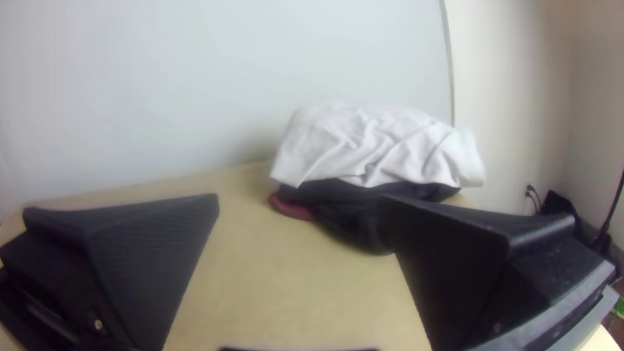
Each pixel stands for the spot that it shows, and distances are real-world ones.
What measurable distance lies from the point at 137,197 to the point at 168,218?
0.549 meters

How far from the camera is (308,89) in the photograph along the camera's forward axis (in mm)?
642

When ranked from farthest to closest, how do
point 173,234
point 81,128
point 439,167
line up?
point 81,128 > point 439,167 > point 173,234

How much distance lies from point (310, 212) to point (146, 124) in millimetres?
552

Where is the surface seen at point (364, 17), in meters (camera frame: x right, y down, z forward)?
(0.141, -0.403, 0.576)

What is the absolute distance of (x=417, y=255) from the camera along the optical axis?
3.14 inches

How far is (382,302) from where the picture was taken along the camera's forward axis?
219 millimetres

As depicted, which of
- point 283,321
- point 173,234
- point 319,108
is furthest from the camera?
point 319,108

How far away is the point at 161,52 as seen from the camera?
53.5 centimetres

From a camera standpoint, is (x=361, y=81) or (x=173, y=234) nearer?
(x=173, y=234)

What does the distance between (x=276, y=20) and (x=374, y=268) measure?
57.7 cm

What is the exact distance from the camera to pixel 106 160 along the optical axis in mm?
630

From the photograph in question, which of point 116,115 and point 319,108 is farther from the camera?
point 116,115

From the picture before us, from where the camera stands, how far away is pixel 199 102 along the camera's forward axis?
0.612 m

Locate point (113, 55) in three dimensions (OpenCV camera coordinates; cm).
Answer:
(-54.6, -30.4, 50.6)

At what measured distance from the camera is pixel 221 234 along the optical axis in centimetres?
35.4

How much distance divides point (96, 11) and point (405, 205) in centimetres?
85.0

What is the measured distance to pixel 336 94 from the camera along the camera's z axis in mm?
660

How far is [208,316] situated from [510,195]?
4.196ft

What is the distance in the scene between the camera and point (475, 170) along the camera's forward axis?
277 mm

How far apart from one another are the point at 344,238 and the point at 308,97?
1.447 feet

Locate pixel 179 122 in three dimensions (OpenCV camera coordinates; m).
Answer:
(-0.355, -0.133, 0.625)

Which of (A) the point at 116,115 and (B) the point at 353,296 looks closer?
(B) the point at 353,296
